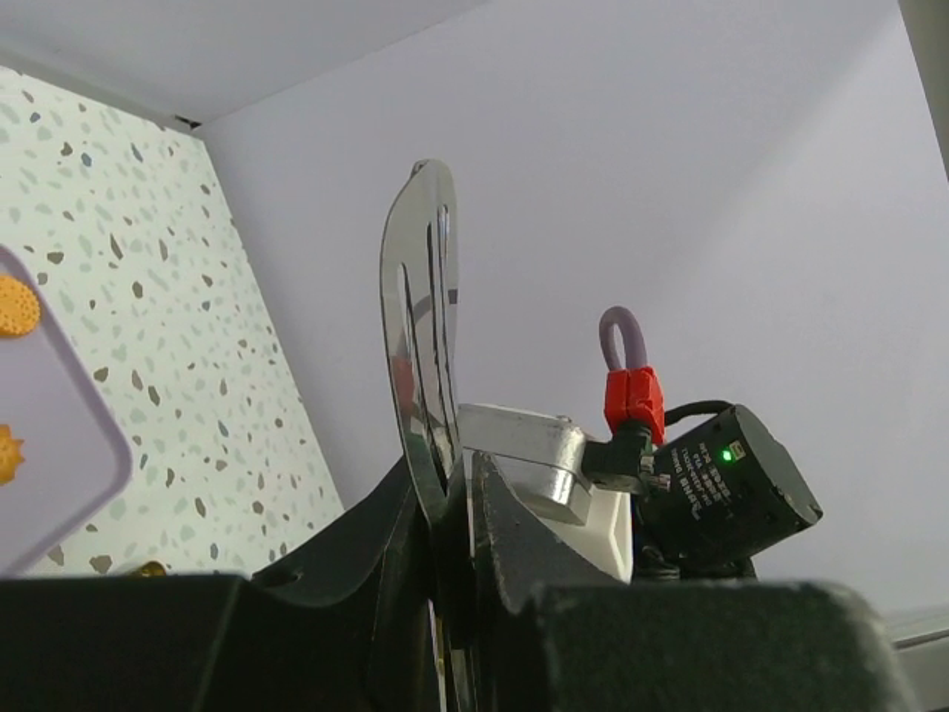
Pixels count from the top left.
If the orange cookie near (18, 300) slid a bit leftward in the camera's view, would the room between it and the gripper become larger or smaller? Larger.
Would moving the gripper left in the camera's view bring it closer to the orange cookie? Yes.
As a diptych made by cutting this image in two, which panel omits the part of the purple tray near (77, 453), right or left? Right.
